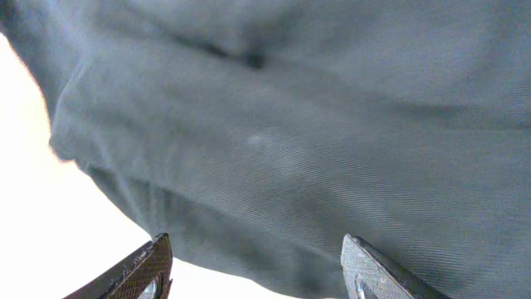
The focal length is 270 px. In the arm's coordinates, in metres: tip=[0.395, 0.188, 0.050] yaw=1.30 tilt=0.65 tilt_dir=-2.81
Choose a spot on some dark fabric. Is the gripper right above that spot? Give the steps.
Dark fabric: pixel (319, 120)
Spot straight below the gripper: (301, 223)
Gap right in the image ≈ 0.010 m
Gap up in the image ≈ 0.056 m
Image right, in the arm's axes = (cos(yaw), sin(yaw)) = (cos(1.30), sin(1.30)) = (0.267, 0.964)
Image up, in the arm's axes = (-sin(yaw), cos(yaw)) = (-0.964, 0.267)
Move = gap right × image right + gap up × image up = 0.010 × (0.267, 0.964) + 0.056 × (-0.964, 0.267) = (-0.051, 0.025) m
Target = tip + move = (0.395, 0.188) + (-0.051, 0.025) = (0.344, 0.213) m
Distance to move = √((-0.051)² + 0.025²) = 0.057 m
Lined up (within 0.02 m)? 0.057 ≥ 0.02, so no
